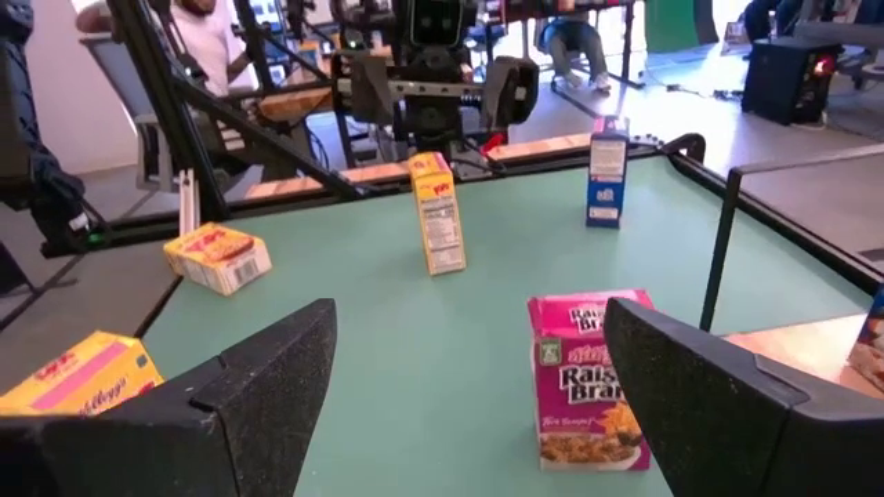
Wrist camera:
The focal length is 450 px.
gripper approach distance the pink Raisin Bran cereal box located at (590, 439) - 0.134 m
sideways and up-down gripper shift to the pink Raisin Bran cereal box - 0.088 m right, 0.164 m down
